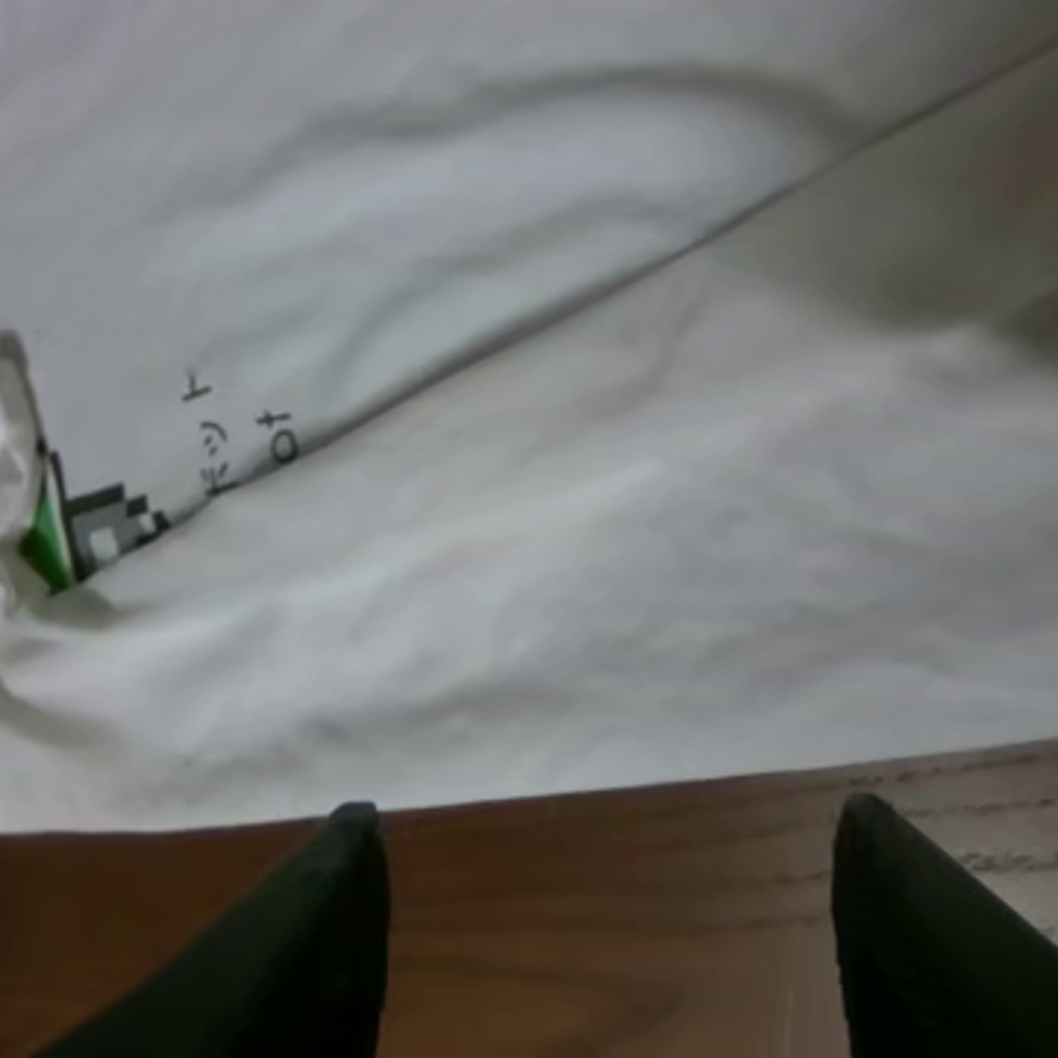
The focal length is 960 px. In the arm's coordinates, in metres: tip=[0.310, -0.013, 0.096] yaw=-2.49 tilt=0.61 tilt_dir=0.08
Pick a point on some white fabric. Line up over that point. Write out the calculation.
White fabric: pixel (1018, 439)
Going straight down, the gripper lands at: (883, 652)
Error right in the image ~ 0.023 m
Error up in the image ~ 0.042 m
Image right, in the arm's axes = (cos(yaw), sin(yaw)) = (cos(-2.49), sin(-2.49)) = (-0.795, -0.606)
Image up, in the arm's axes = (-sin(yaw), cos(yaw)) = (0.606, -0.795)
Move = error right * image right + error up * image up = 0.023 * (-0.795, -0.606) + 0.042 * (0.606, -0.795) = (0.007, -0.047) m
Goal = tip + move = (0.310, -0.013) + (0.007, -0.047) = (0.317, -0.060) m
Length of the move = sqrt(0.007**2 + (-0.047)**2) = 0.048 m
Lined up before moving (within 0.02 m)? 0.048 >= 0.02, so no
